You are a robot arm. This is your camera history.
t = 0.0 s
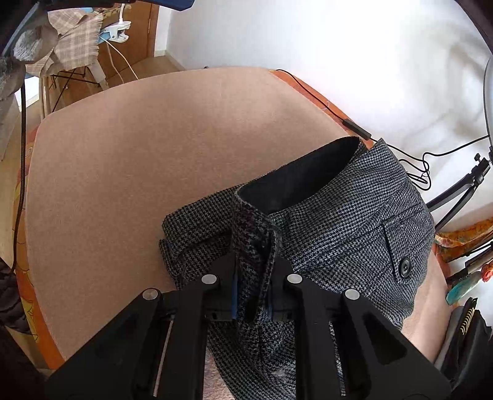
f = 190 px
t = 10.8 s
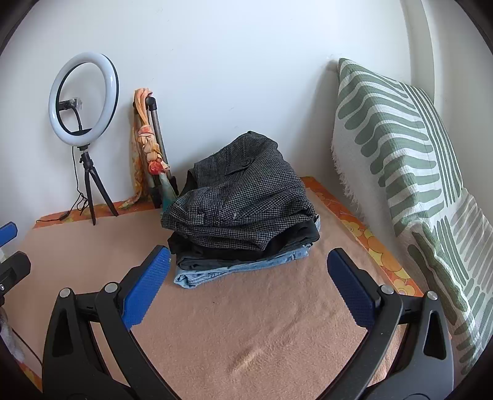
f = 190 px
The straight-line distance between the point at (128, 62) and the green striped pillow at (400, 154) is 28.8 inches.
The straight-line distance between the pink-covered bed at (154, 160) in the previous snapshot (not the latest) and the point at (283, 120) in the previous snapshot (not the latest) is 7.8 inches.
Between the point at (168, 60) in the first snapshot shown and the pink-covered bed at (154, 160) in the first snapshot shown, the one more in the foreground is the pink-covered bed at (154, 160) in the first snapshot shown.
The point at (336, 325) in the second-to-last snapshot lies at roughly 2.3 inches from the camera.
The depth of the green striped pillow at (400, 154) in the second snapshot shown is 13.3 inches.
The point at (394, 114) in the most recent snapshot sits 14.3 inches from the camera.
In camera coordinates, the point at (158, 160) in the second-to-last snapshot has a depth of 7.0 inches.
